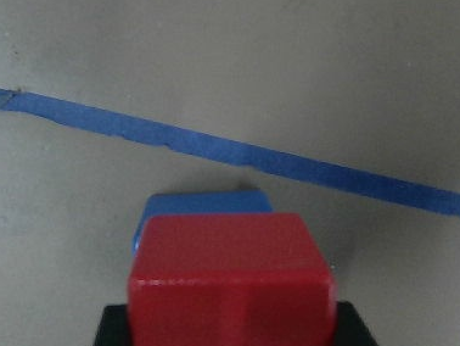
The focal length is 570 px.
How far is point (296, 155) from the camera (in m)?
0.23
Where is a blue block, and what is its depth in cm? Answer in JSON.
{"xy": [219, 202], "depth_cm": 21.7}
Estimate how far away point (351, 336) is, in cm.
13.4
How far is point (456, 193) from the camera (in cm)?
22.8
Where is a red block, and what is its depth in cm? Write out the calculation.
Pixel: (233, 303)
Edge pixels: (129, 317), (334, 317)
Span in pixels = 334 - 129 = 205 px
Physical span ≈ 5.0 cm
Distance = focal length × physical span / span in pixels = 570 × 5.0 / 205 = 13.9 cm
